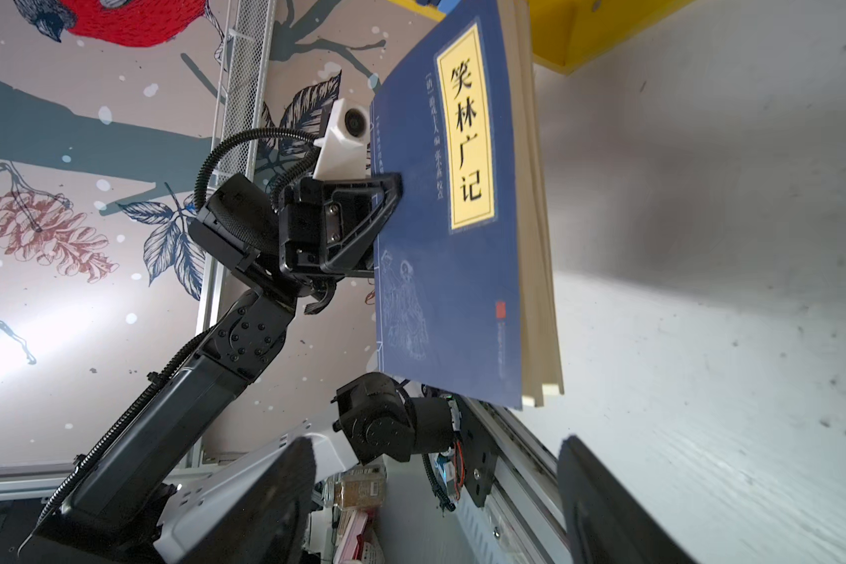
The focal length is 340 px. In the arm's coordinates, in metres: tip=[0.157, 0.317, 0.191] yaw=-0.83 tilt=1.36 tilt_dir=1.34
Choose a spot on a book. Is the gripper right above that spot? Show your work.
Book: at (466, 322)
Where the gripper would land: (799, 445)
Gap right in the picture ≈ -0.050 m
Gap up in the picture ≈ 0.054 m
Picture right, in the arm's axes = (cos(yaw), sin(yaw)) = (cos(-0.83), sin(-0.83)) = (0.675, -0.738)
Picture up, in the arm's axes = (-sin(yaw), cos(yaw)) = (0.738, 0.675)
Move = gap right * picture right + gap up * picture up = -0.050 * (0.675, -0.738) + 0.054 * (0.738, 0.675) = (0.006, 0.073) m
Target = tip + move = (0.157, 0.317) + (0.006, 0.073) = (0.163, 0.390) m
Distance to move = sqrt(0.006^2 + 0.073^2) = 0.073 m
Lined up (within 0.02 m)? 0.073 >= 0.02, so no
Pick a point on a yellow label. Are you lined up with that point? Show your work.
Yellow label: at (459, 61)
Where the gripper would land: (799, 445)
Gap right in the picture ≈ 0.001 m
Gap up in the picture ≈ 0.167 m
Picture right, in the arm's axes = (cos(yaw), sin(yaw)) = (cos(-0.83), sin(-0.83)) = (0.675, -0.738)
Picture up, in the arm's axes = (-sin(yaw), cos(yaw)) = (0.738, 0.675)
Move = gap right * picture right + gap up * picture up = 0.001 * (0.675, -0.738) + 0.167 * (0.738, 0.675) = (0.124, 0.112) m
Target = tip + move = (0.157, 0.317) + (0.124, 0.112) = (0.281, 0.429) m
Distance to move = sqrt(0.124^2 + 0.112^2) = 0.167 m
Lined up (within 0.02 m)? 0.167 >= 0.02, so no
